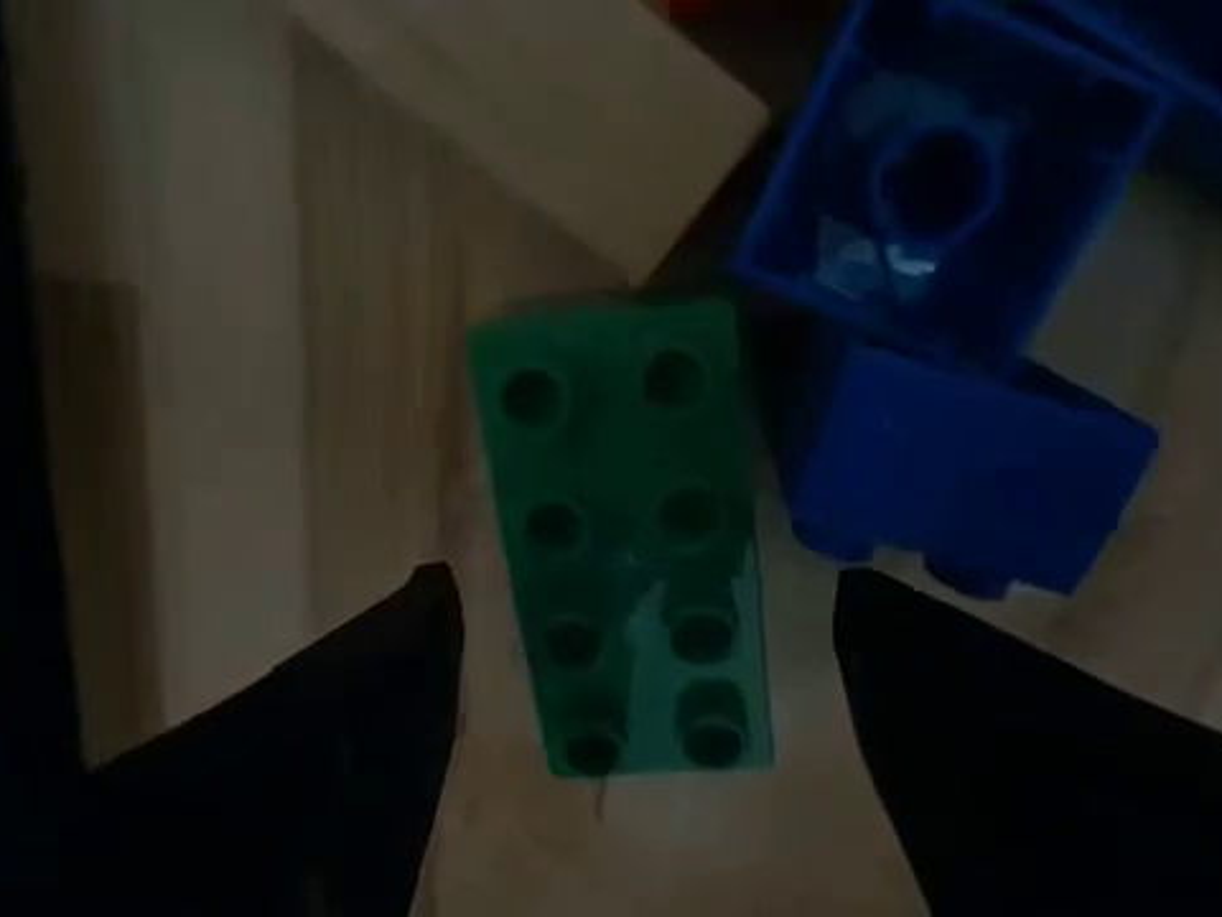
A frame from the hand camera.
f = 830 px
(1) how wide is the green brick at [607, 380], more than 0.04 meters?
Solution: No
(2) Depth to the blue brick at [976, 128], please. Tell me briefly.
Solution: The camera is separated from the blue brick at [976, 128] by 0.080 meters.
